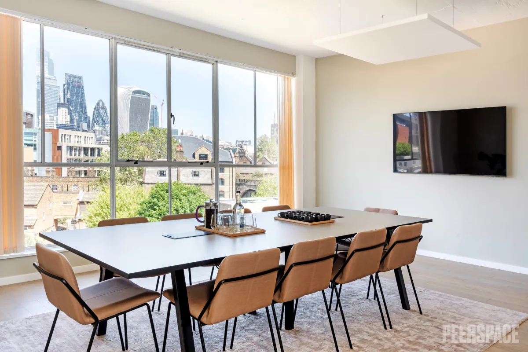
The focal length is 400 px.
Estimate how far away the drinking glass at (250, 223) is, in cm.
321.1
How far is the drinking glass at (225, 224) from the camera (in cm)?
309.6
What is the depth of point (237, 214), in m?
3.143
